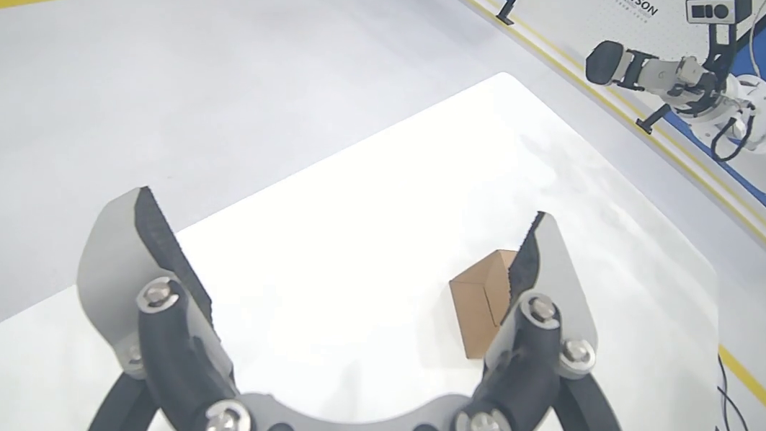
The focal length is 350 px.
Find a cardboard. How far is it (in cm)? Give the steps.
Pixel: (482, 288)
Edge pixels: (470, 358), (484, 258)
Span in pixels = sqrt((484 - 470)^2 + (358 - 258)^2) = 101 px
Real span ≈ 9.8 cm
Depth = focal length * real span / span in pixels = 350 * 9.8 / 101 = 34.0 cm
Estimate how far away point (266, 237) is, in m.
0.327
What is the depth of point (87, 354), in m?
0.222
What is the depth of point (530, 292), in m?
0.087
